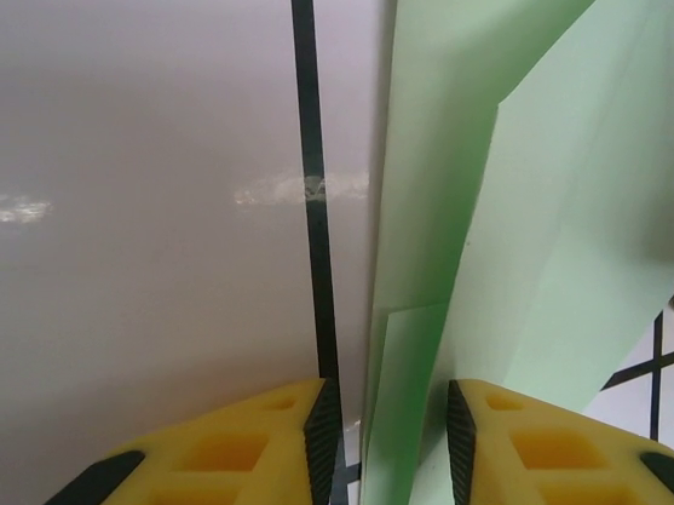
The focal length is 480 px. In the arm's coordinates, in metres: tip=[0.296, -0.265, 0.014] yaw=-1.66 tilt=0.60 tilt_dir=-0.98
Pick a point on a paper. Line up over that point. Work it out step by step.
Paper: pixel (545, 235)
Where the gripper would land: (379, 388)
Error right in the picture ≈ 0.044 m
Error up in the picture ≈ 0.030 m
Picture right, in the arm's axes = (cos(yaw), sin(yaw)) = (cos(-1.66), sin(-1.66)) = (-0.089, -0.996)
Picture up, in the arm's axes = (-sin(yaw), cos(yaw)) = (0.996, -0.089)
Move = error right × picture right + error up × picture up = 0.044 × (-0.089, -0.996) + 0.030 × (0.996, -0.089) = (0.026, -0.046) m
Target = tip + move = (0.296, -0.265) + (0.026, -0.046) = (0.322, -0.311) m
Distance to move = √(0.026² + (-0.046)²) = 0.053 m
Lined up to begin with (within 0.02 m)? 0.053 ≥ 0.02, so no
